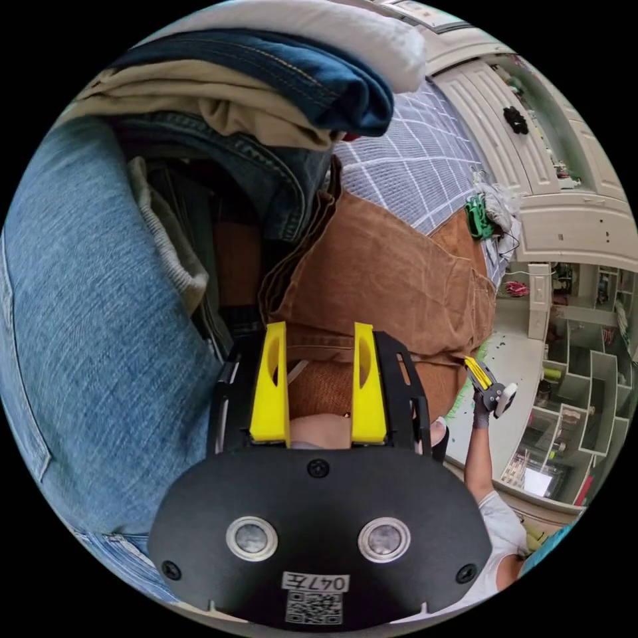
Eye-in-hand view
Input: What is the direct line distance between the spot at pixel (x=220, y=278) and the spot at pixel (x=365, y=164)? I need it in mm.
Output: The direct distance between the spot at pixel (x=220, y=278) and the spot at pixel (x=365, y=164) works out to 496 millimeters.
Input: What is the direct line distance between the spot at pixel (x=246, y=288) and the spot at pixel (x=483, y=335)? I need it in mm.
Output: The direct distance between the spot at pixel (x=246, y=288) and the spot at pixel (x=483, y=335) works out to 1293 millimeters.
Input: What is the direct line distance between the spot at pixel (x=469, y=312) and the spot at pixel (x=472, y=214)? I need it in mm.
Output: The direct distance between the spot at pixel (x=469, y=312) and the spot at pixel (x=472, y=214) works out to 536 millimeters.
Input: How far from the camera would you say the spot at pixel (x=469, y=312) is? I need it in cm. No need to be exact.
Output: The distance between the lens and the spot at pixel (x=469, y=312) is 75 centimeters.
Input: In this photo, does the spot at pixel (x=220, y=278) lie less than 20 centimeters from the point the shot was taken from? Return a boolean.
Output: False
